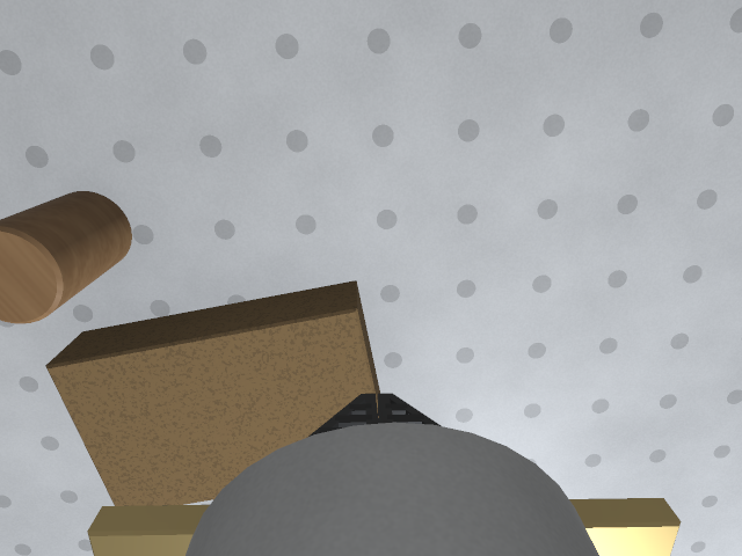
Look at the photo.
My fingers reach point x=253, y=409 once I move 3.8 centimeters left, 1.8 centimeters down and 2.3 centimeters forward.
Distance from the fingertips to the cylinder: 8.7 centimeters.
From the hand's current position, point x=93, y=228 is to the left.
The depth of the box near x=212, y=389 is 15.4 centimeters.
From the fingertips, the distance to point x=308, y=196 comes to 6.7 centimeters.
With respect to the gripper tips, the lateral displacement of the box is 5.0 centimeters left.
